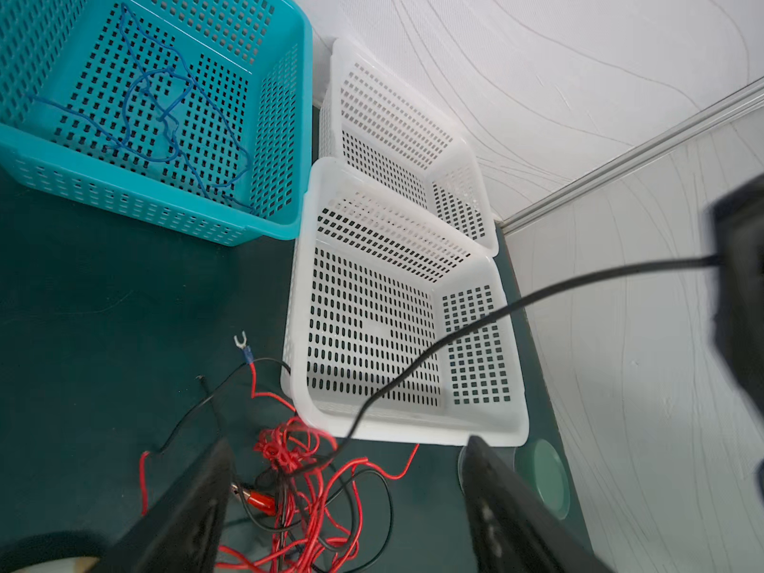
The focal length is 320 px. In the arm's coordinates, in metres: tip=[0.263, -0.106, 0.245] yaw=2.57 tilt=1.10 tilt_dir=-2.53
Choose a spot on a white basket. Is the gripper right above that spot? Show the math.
White basket: at (394, 279)
Going straight down, the gripper lands at: (166, 466)
Gap right in the image ≈ 0.267 m
Gap up in the image ≈ 0.239 m
Image right, in the arm's axes = (cos(yaw), sin(yaw)) = (cos(2.57), sin(2.57)) = (-0.841, 0.541)
Image up, in the arm's axes = (-sin(yaw), cos(yaw)) = (-0.541, -0.841)
Move = gap right × image right + gap up × image up = 0.267 × (-0.841, 0.541) + 0.239 × (-0.541, -0.841) = (-0.354, -0.057) m
New position = tip + move = (0.263, -0.106) + (-0.354, -0.057) = (-0.091, -0.163) m
Distance to move = √((-0.354)² + (-0.057)²) = 0.359 m
Lined up (within 0.02 m)? 0.359 ≥ 0.02, so no
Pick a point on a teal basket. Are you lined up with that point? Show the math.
Teal basket: at (21, 72)
Going straight down, the gripper lands at: (166, 466)
Gap right in the image ≈ -0.182 m
Gap up in the image ≈ 0.265 m
Image right, in the arm's axes = (cos(yaw), sin(yaw)) = (cos(2.57), sin(2.57)) = (-0.841, 0.541)
Image up, in the arm's axes = (-sin(yaw), cos(yaw)) = (-0.541, -0.841)
Move = gap right × image right + gap up × image up = -0.182 × (-0.841, 0.541) + 0.265 × (-0.541, -0.841) = (0.010, -0.321) m
New position = tip + move = (0.263, -0.106) + (0.010, -0.321) = (0.273, -0.427) m
Distance to move = √(0.010² + (-0.321)²) = 0.321 m
Lined up (within 0.02 m)? 0.321 ≥ 0.02, so no
